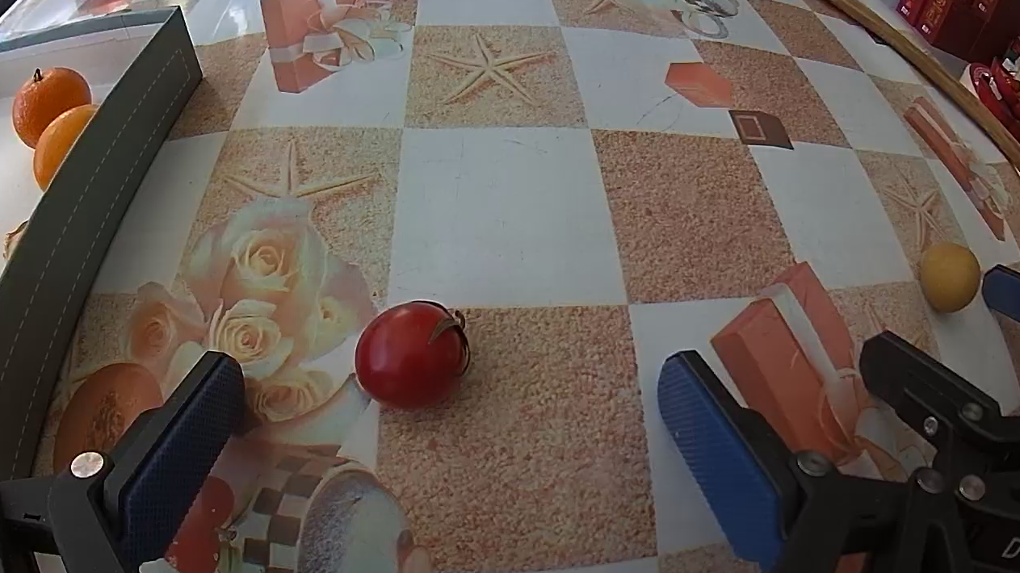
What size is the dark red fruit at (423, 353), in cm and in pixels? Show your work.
Actual size ≈ 2.4 cm
Edge pixels: (355, 366), (468, 345)
Apparent size = √((468 − 355)² + (366 − 345)²) = 115 px
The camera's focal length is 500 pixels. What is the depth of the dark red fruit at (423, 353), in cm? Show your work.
Depth = focal length × actual size ÷ apparent size = 500 × 2.4 ÷ 115 = 10.4 cm
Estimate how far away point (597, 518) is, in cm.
9.2
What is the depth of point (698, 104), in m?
0.174
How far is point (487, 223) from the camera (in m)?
0.140
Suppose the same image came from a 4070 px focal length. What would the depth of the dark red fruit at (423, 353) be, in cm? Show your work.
Depth = focal length × actual size ÷ apparent size = 4070 × 2.4 ÷ 115 = 84.9 cm
